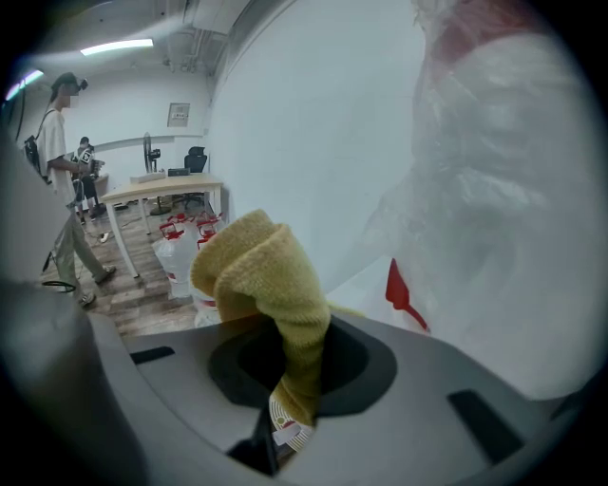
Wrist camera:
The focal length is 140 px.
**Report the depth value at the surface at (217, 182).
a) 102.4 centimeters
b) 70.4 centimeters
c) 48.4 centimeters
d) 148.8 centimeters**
a)

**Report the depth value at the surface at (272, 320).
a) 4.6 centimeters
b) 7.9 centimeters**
b)

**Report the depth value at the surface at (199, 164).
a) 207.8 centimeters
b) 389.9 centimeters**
a)

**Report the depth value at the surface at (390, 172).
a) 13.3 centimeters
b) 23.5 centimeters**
b)

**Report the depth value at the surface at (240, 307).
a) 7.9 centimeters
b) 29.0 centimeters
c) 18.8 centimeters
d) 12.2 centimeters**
a)

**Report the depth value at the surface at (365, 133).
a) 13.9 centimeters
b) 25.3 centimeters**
b)

